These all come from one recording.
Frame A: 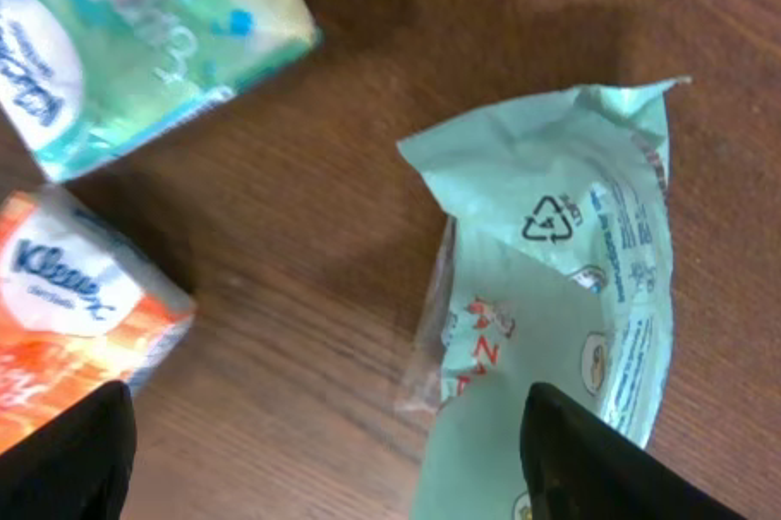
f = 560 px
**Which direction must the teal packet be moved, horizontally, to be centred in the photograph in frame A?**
right

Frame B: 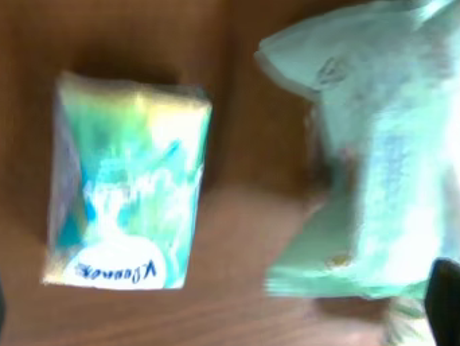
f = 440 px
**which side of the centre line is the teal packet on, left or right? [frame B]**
right

